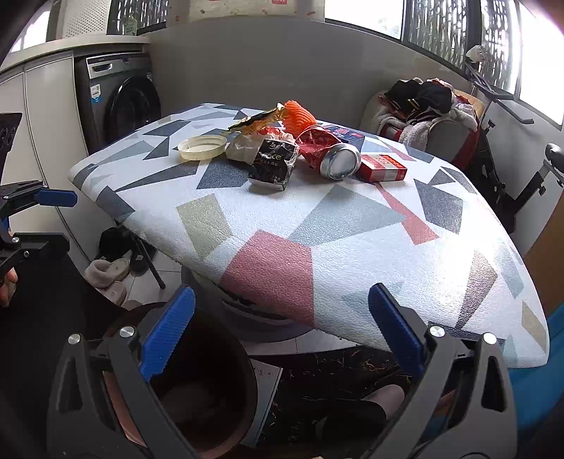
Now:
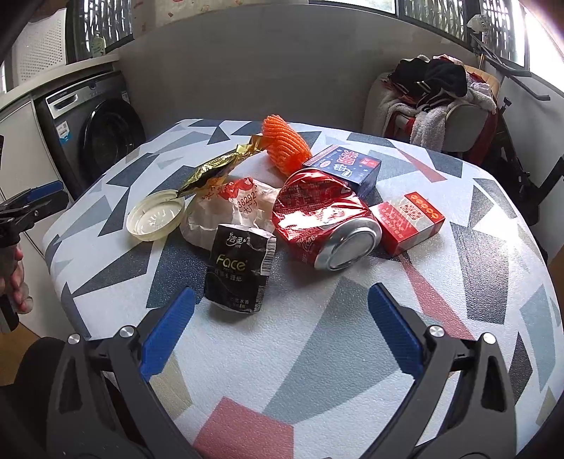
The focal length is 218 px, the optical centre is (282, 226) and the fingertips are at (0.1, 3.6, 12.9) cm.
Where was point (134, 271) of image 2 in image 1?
[184, 173]
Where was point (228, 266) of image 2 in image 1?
[270, 157]
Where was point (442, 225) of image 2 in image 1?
[406, 175]
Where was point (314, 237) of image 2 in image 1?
[321, 149]
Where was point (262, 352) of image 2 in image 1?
[286, 208]
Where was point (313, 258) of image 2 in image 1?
[319, 164]
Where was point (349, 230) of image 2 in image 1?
[340, 147]
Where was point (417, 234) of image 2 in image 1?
[385, 170]
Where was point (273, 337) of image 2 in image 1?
[293, 202]
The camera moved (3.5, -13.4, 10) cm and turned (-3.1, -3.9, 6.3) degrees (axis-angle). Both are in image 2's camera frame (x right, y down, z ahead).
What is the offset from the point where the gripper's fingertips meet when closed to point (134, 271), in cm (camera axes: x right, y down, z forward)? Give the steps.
Match in image 1: (184, 173)
Lens distortion: too large to triangulate
Depth by eye ≈ 20.8 cm
Right of the camera ≈ -17.2 cm
Down from the camera ≈ 5.2 cm
Offset = (right, down, depth) - fingertips = (-17.2, 5.2, 20.8) - (0.1, 3.6, 12.9) = (-17.3, 1.6, 7.9) cm
Between the fingers? no
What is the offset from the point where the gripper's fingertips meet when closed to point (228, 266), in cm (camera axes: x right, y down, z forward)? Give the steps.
Match in image 1: (270, 157)
Lens distortion: small
Without the rotation = (270, 157) rotated by (3.1, 3.9, -6.3) degrees = (276, 145)
Disparity in y = 145 - 266 = -121 px
Pixels from centre = 145 - 226 = -81 px
Depth = (focal length · move down - pixels from centre · move ahead) / disparity = (218 · (-13.4) - (-81) · 10) / (-121) = (-2921.2 - (-810)) / (-121) = -2111.2 / (-121) = 17.4 cm
Right of the camera = (x - centre x) · depth / focal length = (228 - 282) · 17.4 / 218 = -4.3 cm
Down from the camera = (y - centre y) · depth / focal length = (266 - 226) · 17.4 / 218 = 3.2 cm
Offset = (right, down, depth) - fingertips = (-4.3, 3.2, 17.4) - (0.1, 3.6, 12.9) = (-4.4, -0.4, 4.5) cm
Between the fingers? no
